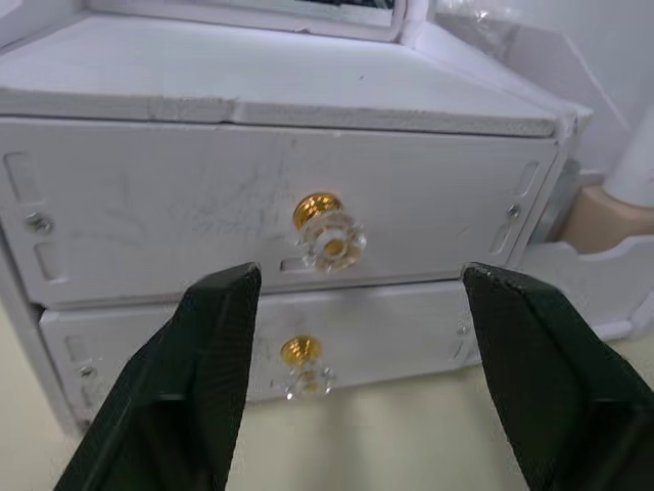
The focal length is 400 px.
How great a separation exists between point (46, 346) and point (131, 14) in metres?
0.151

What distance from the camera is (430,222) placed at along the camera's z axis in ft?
0.411

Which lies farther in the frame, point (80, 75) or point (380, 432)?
point (380, 432)

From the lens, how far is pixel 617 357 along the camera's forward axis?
0.197 feet

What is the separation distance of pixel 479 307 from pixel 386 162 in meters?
0.046

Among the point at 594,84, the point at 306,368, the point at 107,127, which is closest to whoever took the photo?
the point at 107,127

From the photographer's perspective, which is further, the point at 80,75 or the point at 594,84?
the point at 594,84

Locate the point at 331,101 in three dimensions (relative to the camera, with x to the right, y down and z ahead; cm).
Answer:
(0.1, -3.5, 10.1)

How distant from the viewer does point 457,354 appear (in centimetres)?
17.1

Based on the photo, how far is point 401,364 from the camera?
164mm

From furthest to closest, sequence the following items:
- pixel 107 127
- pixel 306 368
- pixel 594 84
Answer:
pixel 594 84, pixel 306 368, pixel 107 127

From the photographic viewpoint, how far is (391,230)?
0.123 m

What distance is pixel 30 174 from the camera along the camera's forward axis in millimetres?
88

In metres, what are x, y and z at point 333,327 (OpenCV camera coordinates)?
(0.002, 0.030, 0.140)

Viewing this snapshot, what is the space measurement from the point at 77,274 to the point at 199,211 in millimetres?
37

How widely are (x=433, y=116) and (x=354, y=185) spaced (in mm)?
28

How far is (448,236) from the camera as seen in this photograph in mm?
131

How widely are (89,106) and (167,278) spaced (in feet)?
0.156

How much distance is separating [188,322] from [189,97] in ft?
0.169

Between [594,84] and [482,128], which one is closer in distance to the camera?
[482,128]

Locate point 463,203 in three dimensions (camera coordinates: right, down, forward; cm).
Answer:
(4.2, -1.2, 12.5)

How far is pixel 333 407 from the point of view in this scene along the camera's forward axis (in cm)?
15.5

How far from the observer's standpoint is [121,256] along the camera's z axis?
10.5 centimetres
